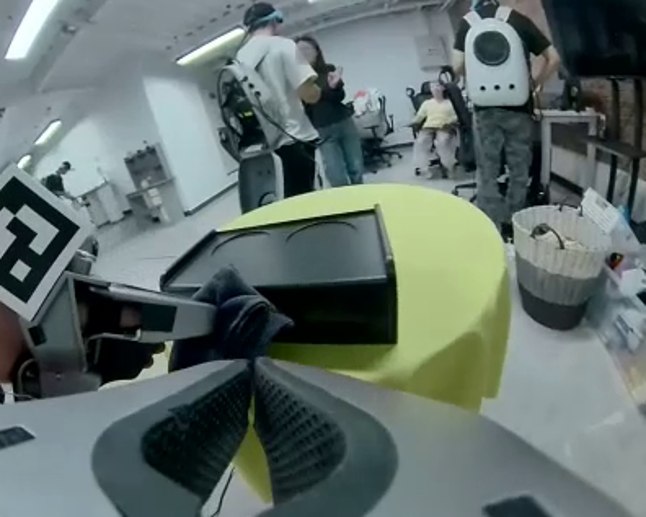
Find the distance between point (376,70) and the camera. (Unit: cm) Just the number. 416.9
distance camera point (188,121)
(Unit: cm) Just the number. 348.4
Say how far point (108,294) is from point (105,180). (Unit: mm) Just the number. 5351
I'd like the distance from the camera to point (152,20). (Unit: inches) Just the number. 72.6
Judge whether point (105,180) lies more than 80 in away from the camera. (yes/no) Yes.
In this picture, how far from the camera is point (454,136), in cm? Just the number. 263.3
